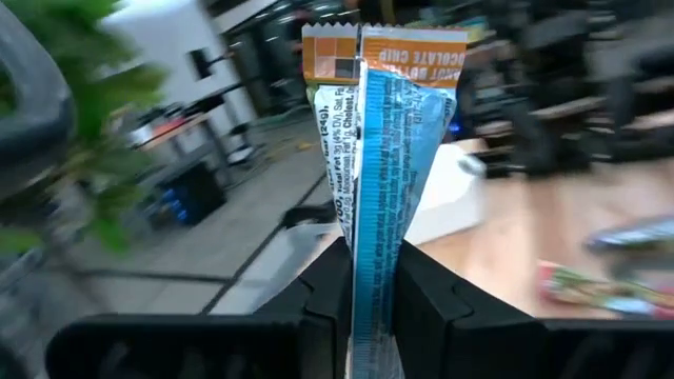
Prompt: What tool-frame translation puts the tip on the blue-and-white bar at pixel (384, 137)? Use a full sentence.
Response: In the tool frame, the blue-and-white bar at pixel (384, 137) is offset from the fingertips by 0 mm right, 40 mm up and 18 mm back.

